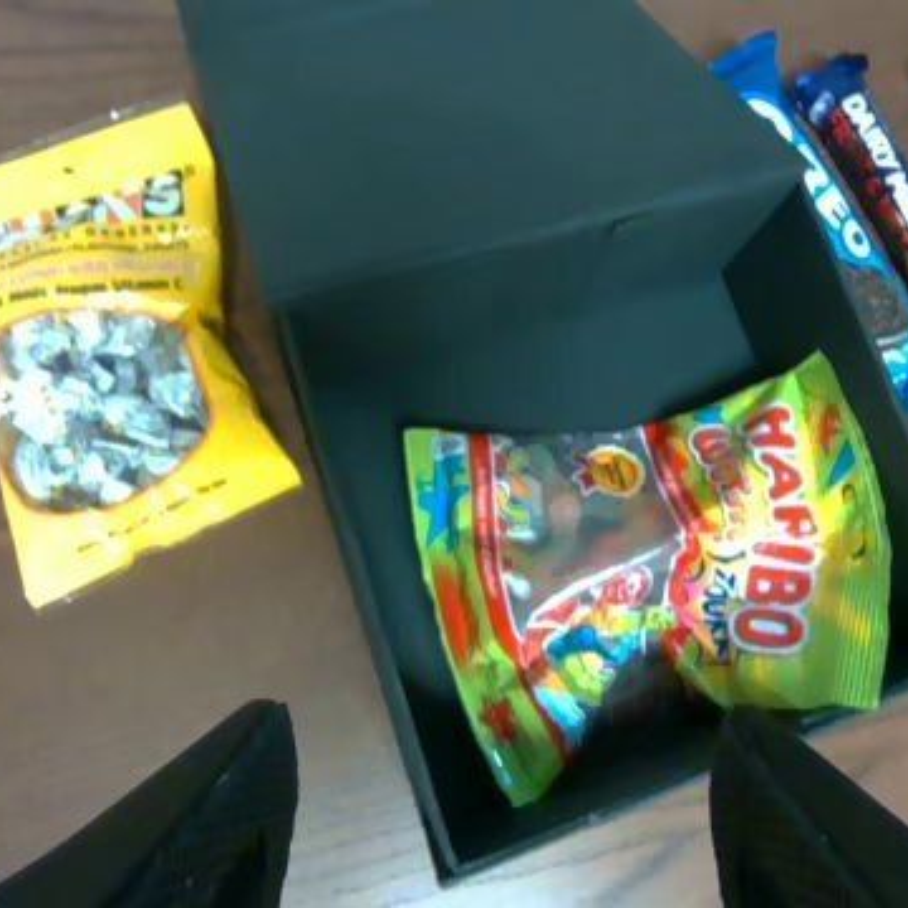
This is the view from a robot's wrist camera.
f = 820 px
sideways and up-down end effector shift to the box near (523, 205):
Right by 0.4 inches, up by 1.0 inches.
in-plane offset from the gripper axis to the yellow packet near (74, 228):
Left by 6.0 inches, up by 0.6 inches.
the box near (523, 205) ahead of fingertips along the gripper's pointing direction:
8.4 inches.
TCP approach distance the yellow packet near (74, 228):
9.1 inches.
